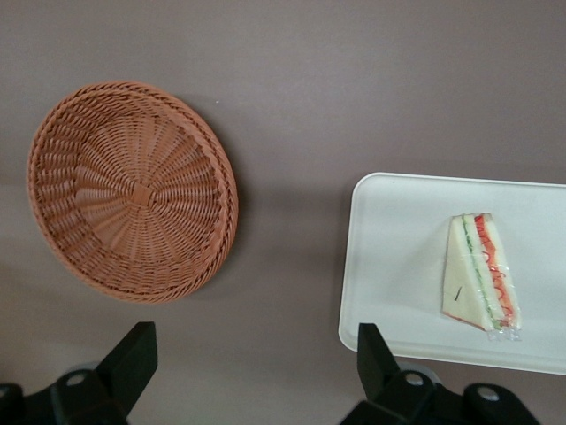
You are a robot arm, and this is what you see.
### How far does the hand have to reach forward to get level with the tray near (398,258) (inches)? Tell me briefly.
Something like 12.0 inches.

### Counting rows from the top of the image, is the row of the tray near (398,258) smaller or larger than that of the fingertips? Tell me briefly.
The row number is smaller for the tray near (398,258).

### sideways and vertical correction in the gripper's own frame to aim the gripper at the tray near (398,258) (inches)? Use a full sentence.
It's 6.7 inches to the right and 2.2 inches down in the gripper's frame.

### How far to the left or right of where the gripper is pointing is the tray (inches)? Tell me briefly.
6.7 inches to the right or so.

